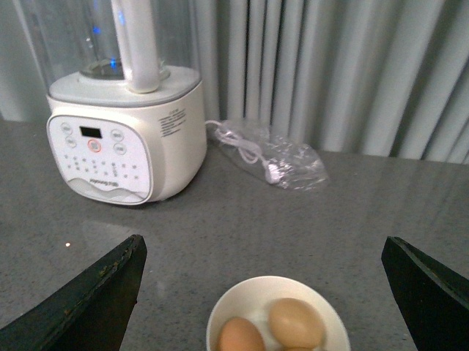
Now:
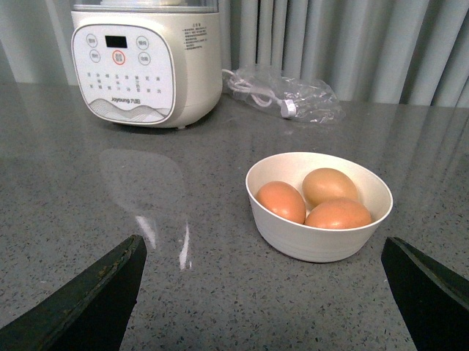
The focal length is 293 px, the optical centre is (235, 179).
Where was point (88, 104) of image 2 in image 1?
[67, 181]
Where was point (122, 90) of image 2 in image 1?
[99, 173]
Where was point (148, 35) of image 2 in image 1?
[122, 129]
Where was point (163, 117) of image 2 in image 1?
[142, 199]
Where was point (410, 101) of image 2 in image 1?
[400, 153]
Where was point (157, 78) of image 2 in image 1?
[134, 166]
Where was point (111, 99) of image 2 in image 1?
[89, 180]
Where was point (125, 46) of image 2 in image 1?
[100, 137]
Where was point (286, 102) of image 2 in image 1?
[270, 167]
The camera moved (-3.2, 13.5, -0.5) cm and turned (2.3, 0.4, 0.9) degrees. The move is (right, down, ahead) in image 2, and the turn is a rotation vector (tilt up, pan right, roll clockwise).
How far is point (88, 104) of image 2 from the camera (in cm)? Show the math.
Match in image 1: (67, 181)
Lens distortion: small
Without the rotation = (67, 181) rotated by (-2.3, -0.4, -0.9) degrees = (64, 195)
Shift in y = 195 - 104 = 91 px
Pixels from centre = 195 - 179 = 16 px
Depth = (focal length × move down - pixels from centre × move ahead) / shift = (293 × 13.5 - 16 × (-0.5)) / 91 = (3955.5 - (-8)) / 91 = 3963.5 / 91 = 43.6 cm
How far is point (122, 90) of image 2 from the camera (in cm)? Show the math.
Match in image 1: (99, 173)
Lens distortion: small
Without the rotation = (99, 173) rotated by (-2.3, -0.4, -0.9) degrees = (97, 187)
Shift in y = 187 - 90 = 97 px
Pixels from centre = 187 - 179 = 8 px
Depth = (focal length × move down - pixels from centre × move ahead) / shift = (293 × 13.5 - 8 × (-0.5)) / 97 = (3955.5 - (-4)) / 97 = 3959.5 / 97 = 40.8 cm
